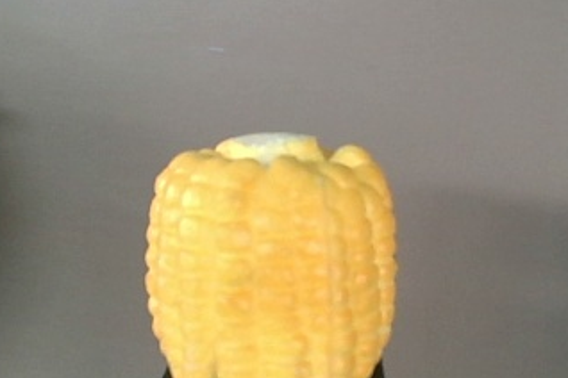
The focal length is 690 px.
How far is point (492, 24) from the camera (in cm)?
33.4
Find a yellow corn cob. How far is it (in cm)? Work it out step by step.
Pixel: (270, 282)
Edge pixels: (161, 347), (384, 347)
Size in pixels = 384 - 161 = 223 px
True size ≈ 4.3 cm
Depth = focal length · true size / size in pixels = 690 · 4.3 / 223 = 13.3 cm
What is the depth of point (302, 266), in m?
0.124
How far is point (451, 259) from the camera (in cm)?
34.9
